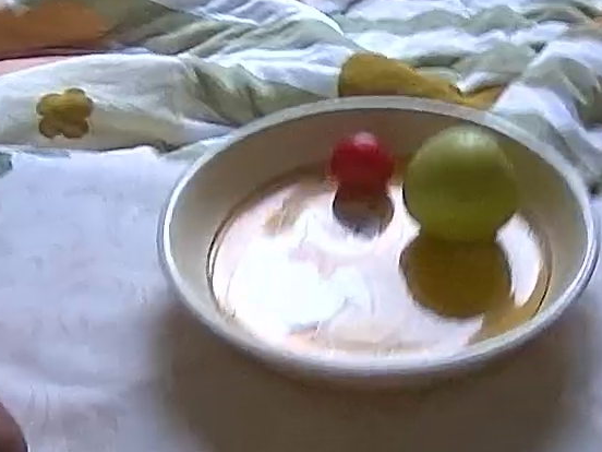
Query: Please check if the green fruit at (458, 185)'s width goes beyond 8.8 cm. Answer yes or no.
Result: No
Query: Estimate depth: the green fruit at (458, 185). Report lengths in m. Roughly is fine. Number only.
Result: 0.36
